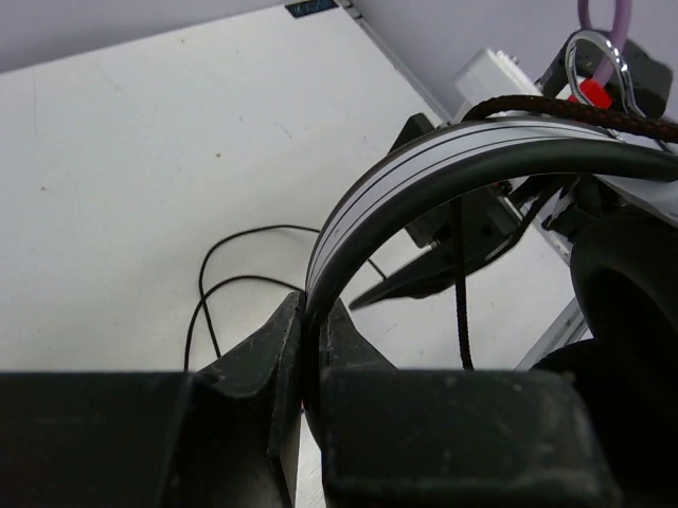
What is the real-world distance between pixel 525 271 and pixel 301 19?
0.572m

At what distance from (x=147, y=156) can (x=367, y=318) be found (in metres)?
0.349

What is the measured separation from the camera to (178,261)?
1.604ft

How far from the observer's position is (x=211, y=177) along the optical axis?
545 millimetres

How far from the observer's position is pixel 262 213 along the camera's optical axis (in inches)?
21.65

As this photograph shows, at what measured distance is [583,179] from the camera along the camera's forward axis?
0.297 m

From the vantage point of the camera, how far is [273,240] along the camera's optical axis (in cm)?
54.0

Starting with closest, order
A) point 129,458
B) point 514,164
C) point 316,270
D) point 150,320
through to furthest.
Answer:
point 129,458 → point 514,164 → point 316,270 → point 150,320

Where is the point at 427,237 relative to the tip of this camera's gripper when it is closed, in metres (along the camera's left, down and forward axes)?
(-0.078, -0.032, 0.167)

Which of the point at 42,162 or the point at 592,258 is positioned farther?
the point at 42,162

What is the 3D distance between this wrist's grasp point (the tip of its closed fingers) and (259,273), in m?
0.377

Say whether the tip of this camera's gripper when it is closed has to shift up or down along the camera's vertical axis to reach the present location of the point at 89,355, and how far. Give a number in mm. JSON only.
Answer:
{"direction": "down", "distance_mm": 83}

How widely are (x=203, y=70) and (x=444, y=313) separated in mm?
496

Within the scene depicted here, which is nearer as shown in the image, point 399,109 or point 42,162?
point 42,162

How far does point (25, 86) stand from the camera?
50.8 cm

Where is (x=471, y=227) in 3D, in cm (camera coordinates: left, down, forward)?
(-8.5, -1.9, 25.1)

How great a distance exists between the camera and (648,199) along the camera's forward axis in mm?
105

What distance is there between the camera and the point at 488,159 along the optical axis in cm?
9.8

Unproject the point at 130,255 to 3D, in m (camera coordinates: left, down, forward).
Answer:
(0.229, -0.003, 0.474)

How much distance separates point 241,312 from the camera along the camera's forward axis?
1.612ft

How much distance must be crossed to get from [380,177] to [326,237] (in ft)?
0.080

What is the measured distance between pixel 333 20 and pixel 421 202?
0.766m

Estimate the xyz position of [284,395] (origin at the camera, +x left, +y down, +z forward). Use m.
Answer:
(0.009, 0.027, 0.082)

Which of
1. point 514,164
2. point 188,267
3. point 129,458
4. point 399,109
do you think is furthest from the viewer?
point 399,109

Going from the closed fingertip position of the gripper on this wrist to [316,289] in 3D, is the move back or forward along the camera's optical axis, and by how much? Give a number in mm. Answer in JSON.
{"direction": "back", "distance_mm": 37}

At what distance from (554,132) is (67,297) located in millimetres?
478

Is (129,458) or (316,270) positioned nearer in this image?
(129,458)
